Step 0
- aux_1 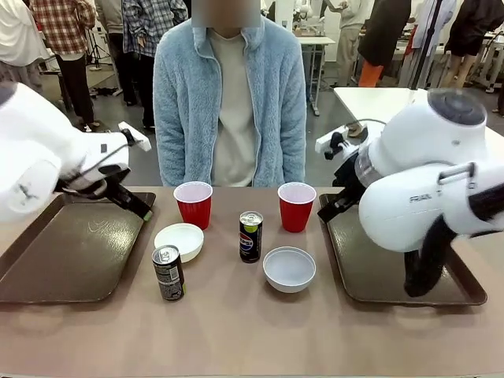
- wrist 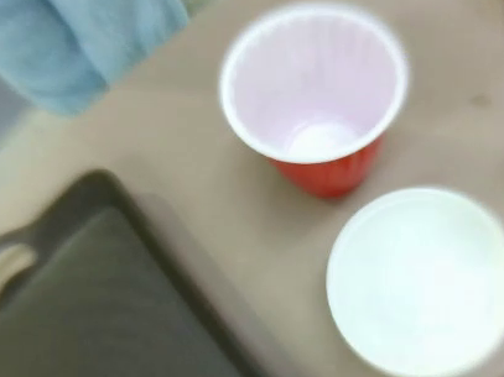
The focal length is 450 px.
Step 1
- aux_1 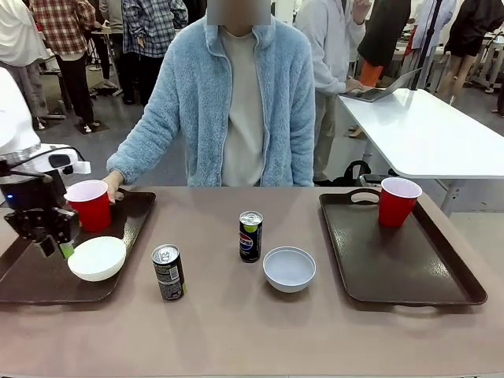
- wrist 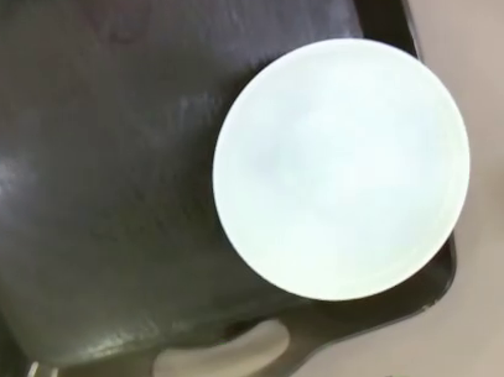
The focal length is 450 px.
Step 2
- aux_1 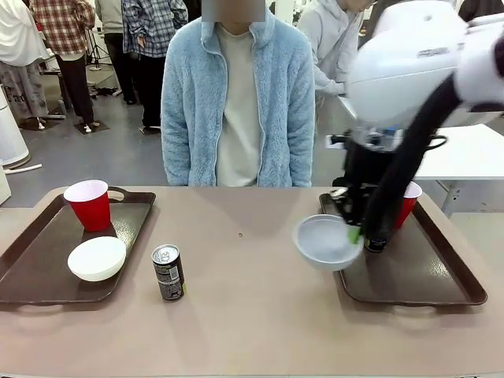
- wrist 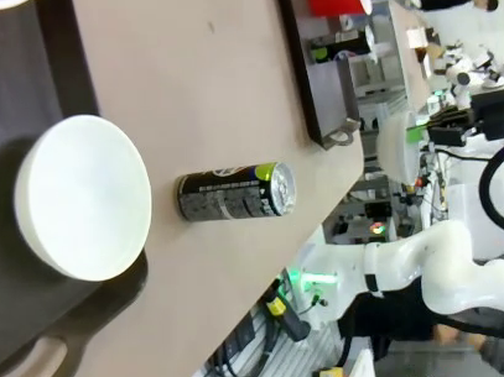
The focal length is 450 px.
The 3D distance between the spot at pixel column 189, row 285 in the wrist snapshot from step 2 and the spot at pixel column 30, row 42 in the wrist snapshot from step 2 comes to 0.30 m.
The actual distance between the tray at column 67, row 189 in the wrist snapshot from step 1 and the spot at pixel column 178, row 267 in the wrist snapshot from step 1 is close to 0.08 m.
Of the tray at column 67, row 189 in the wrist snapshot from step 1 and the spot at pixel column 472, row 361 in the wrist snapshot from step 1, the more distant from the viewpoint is the spot at pixel column 472, row 361 in the wrist snapshot from step 1.
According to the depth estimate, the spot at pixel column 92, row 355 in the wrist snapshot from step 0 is 0.30 m from the camera.
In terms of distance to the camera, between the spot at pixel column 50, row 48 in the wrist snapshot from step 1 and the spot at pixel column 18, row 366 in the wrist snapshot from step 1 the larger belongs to the spot at pixel column 18, row 366 in the wrist snapshot from step 1.
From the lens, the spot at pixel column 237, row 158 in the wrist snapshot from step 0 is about 0.33 m away.
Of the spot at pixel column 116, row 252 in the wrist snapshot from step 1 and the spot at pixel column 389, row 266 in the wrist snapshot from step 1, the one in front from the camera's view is the spot at pixel column 389, row 266 in the wrist snapshot from step 1.
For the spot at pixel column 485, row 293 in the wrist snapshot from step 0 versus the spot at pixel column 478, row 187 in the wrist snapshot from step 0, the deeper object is the spot at pixel column 478, row 187 in the wrist snapshot from step 0.
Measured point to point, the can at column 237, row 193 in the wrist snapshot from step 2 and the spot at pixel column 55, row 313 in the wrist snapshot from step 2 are 0.19 m apart.
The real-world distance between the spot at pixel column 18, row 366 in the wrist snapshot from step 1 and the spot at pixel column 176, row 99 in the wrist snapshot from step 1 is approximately 0.20 m.
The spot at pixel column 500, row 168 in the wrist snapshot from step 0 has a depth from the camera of 0.31 m.
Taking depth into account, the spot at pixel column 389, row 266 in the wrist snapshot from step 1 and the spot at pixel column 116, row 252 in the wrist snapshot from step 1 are 0.15 m apart.
